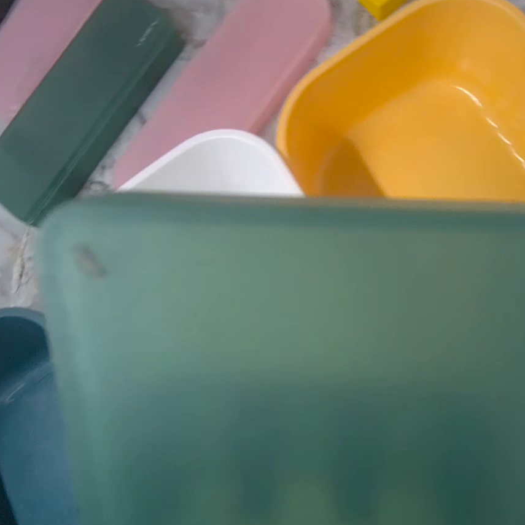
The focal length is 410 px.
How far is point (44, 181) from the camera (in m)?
0.33
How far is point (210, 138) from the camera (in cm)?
25.5
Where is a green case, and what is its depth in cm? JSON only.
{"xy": [67, 126], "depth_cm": 33.1}
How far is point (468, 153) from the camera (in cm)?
29.2
